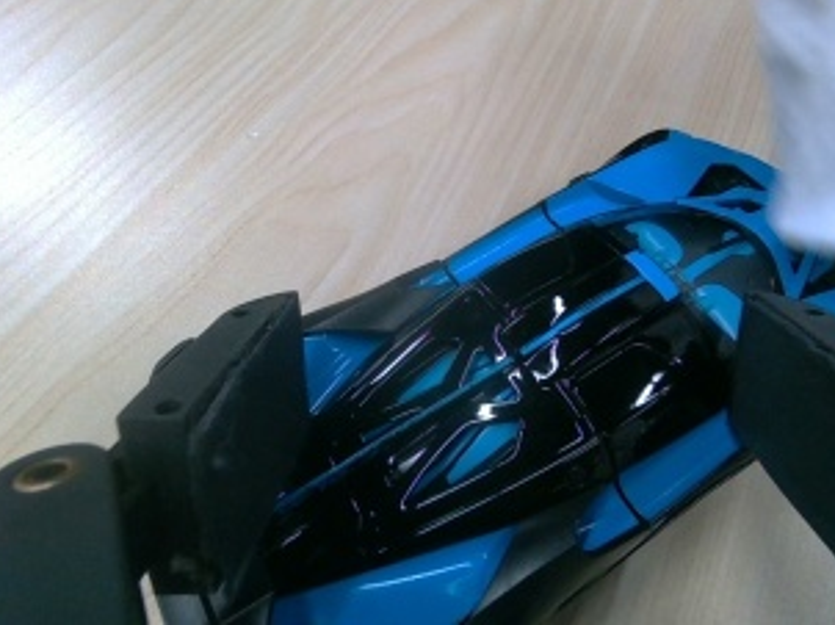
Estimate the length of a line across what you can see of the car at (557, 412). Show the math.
Physical size ≈ 6.0 cm
Edge pixels: (470, 248), (629, 548)
Size in the image = √((629 − 470)² + (548 − 248)²) = 340 px
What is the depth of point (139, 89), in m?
0.191
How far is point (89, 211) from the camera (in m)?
0.163
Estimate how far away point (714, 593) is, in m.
0.109
